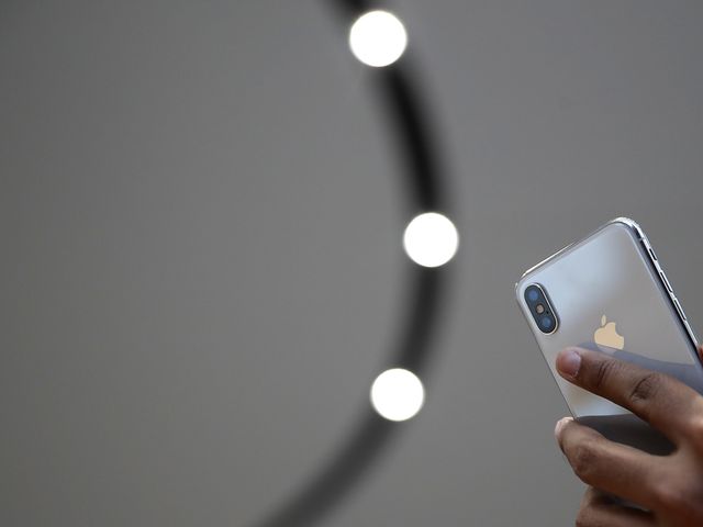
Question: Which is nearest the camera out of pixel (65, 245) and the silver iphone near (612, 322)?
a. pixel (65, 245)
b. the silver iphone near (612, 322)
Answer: b

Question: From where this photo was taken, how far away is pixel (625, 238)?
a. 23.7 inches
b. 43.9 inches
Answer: a

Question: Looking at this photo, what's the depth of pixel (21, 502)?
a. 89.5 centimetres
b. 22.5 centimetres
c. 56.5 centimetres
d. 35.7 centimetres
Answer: a

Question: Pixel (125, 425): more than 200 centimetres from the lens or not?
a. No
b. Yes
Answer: a

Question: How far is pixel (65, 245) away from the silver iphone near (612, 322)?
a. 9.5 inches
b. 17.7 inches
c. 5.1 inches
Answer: b

